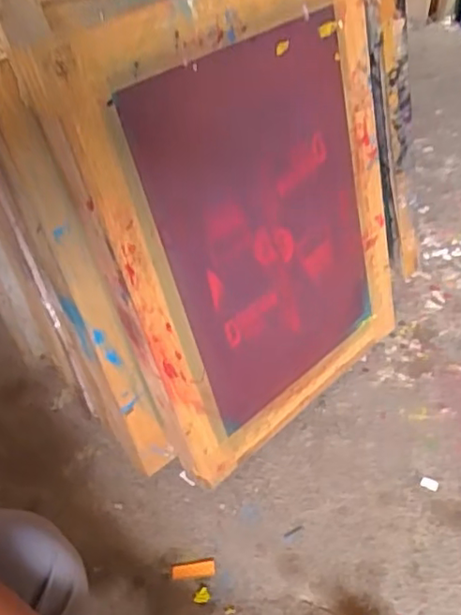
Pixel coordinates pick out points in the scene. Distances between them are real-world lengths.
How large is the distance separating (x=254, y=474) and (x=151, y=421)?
0.14 m

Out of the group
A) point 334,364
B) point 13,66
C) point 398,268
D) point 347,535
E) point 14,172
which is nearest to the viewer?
point 13,66

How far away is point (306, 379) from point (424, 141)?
29.19 inches

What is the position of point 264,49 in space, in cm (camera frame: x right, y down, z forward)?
(3.3, -23.9, 60.6)

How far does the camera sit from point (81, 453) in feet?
2.46

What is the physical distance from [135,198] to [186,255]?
0.10m

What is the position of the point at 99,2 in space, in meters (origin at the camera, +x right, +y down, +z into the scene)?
(-0.106, -0.247, 0.544)

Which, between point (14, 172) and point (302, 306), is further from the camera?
point (302, 306)

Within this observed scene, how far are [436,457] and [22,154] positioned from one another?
1.833 feet

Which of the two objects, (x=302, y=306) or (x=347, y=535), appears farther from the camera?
(x=302, y=306)

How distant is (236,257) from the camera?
2.153ft

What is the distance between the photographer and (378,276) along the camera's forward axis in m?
0.82

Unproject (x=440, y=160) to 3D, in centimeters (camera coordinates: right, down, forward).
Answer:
(41.6, -28.7, 123.9)

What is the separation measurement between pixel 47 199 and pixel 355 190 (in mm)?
364

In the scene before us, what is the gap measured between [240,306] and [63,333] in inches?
7.96

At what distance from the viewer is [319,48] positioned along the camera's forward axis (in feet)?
2.18

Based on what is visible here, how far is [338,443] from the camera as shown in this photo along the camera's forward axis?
0.75 meters

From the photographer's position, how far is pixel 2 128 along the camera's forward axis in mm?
537

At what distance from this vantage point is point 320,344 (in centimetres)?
77.6

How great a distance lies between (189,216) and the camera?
619mm

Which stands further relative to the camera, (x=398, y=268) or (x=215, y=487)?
(x=398, y=268)

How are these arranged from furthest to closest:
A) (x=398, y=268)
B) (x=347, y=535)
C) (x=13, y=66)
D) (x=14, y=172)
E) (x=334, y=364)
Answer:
(x=398, y=268) > (x=334, y=364) > (x=347, y=535) > (x=14, y=172) > (x=13, y=66)

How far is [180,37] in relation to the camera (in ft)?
1.82
